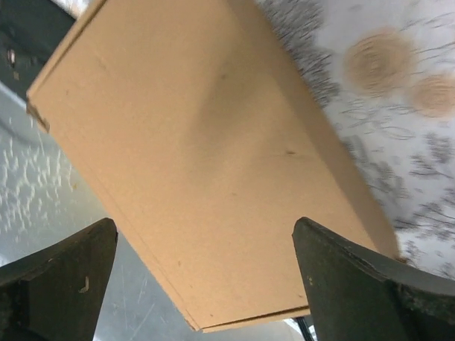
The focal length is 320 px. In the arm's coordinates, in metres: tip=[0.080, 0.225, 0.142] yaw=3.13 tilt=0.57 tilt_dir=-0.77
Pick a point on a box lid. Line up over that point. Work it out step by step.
Box lid: at (200, 134)
Going straight down, the gripper lands at: (253, 161)
Gap right in the image: about -0.037 m
Gap up in the image: about 0.014 m
Image right, in the arm's axes = (cos(yaw), sin(yaw)) = (cos(3.13), sin(3.13)) = (-1.000, 0.012)
Image up, in the arm's axes = (-sin(yaw), cos(yaw)) = (-0.012, -1.000)
Move = gap right * image right + gap up * image up = -0.037 * (-1.000, 0.012) + 0.014 * (-0.012, -1.000) = (0.037, -0.014) m
New position = tip + move = (0.080, 0.225) + (0.037, -0.014) = (0.117, 0.211) m
Length of the move = sqrt(0.037^2 + (-0.014)^2) = 0.040 m
Already lined up (within 0.02 m)? 0.040 >= 0.02, so no
